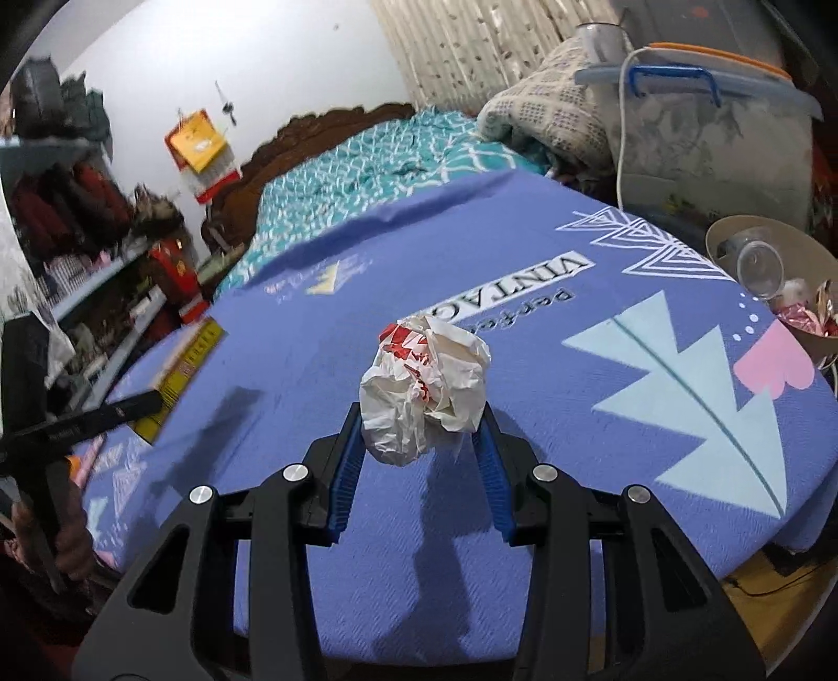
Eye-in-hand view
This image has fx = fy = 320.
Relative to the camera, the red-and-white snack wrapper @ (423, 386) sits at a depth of one hundred seven millimetres.
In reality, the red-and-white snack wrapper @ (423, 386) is forty-three millimetres wide.
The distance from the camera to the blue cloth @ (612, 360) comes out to one hundred fifty-four millimetres.
